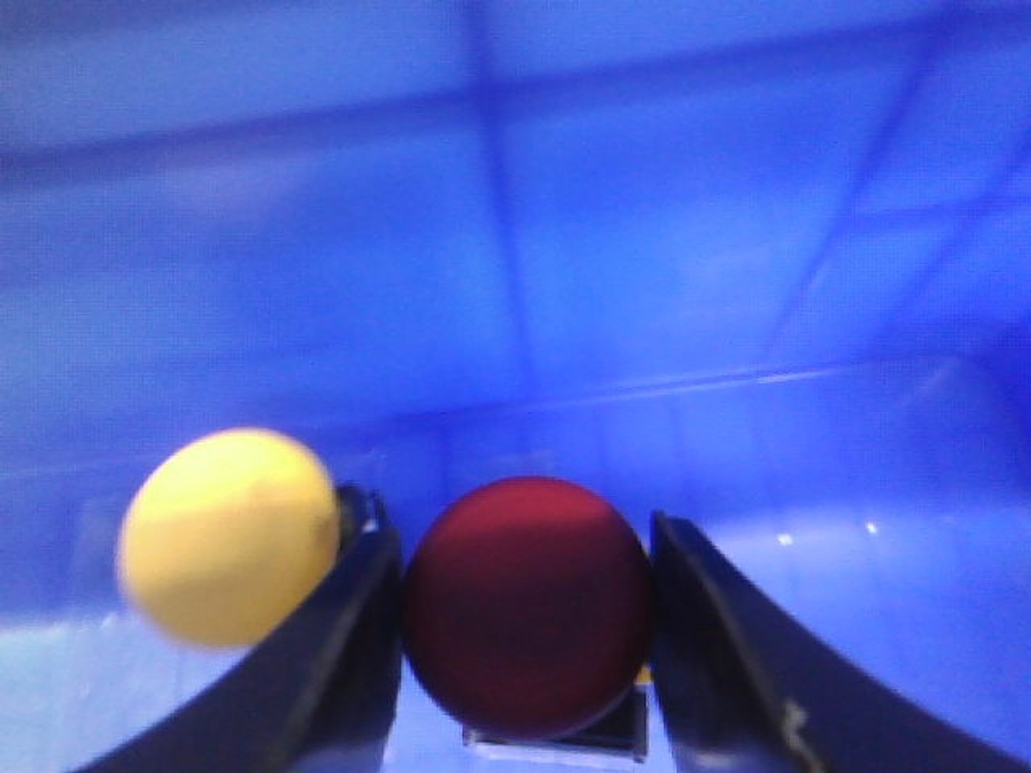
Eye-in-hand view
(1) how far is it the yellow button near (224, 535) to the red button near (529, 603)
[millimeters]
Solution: Roughly 59 millimeters in a straight line.
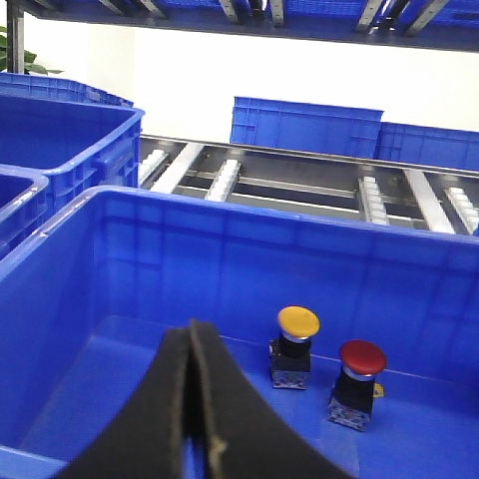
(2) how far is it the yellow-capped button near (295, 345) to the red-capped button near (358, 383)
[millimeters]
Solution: Roughly 59 millimeters in a straight line.
